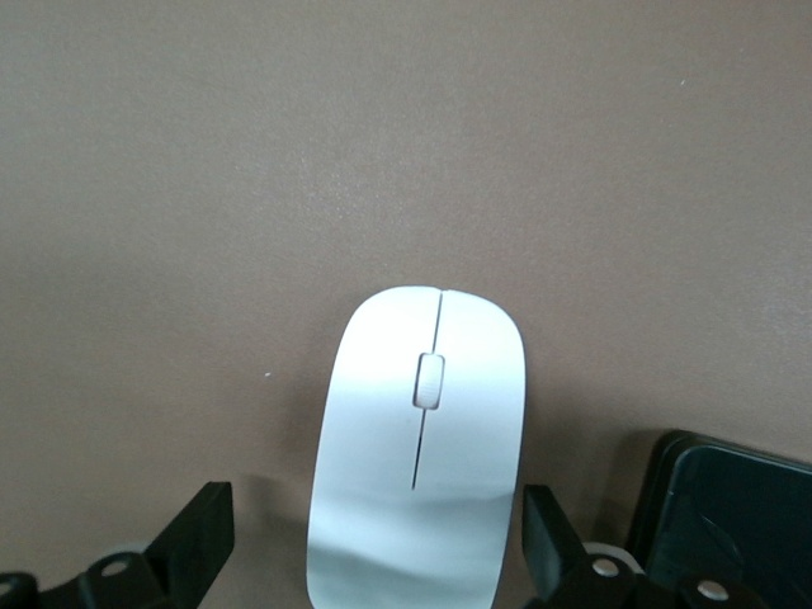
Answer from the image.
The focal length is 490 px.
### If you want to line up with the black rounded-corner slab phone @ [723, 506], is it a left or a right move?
right

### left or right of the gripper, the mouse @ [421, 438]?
right

